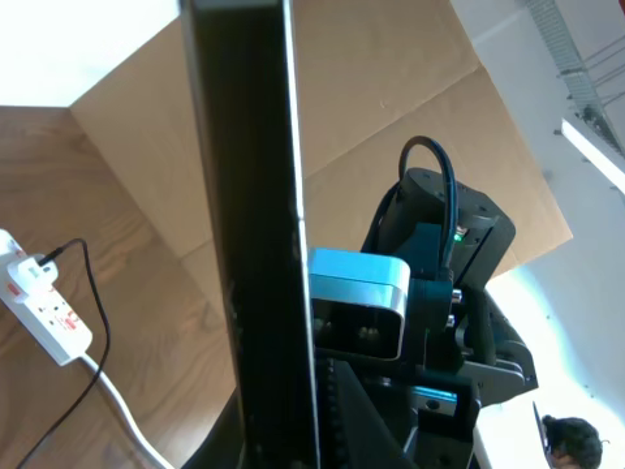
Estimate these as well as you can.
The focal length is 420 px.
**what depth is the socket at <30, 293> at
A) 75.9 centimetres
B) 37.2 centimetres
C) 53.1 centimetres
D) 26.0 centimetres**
C

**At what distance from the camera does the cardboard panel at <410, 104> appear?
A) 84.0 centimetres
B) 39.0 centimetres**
A

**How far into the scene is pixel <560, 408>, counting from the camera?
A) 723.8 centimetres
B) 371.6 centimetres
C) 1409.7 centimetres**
B

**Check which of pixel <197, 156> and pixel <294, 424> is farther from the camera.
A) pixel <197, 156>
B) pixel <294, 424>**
A

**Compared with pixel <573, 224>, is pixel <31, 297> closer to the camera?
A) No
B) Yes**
B

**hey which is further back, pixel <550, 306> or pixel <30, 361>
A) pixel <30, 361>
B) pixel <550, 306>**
B

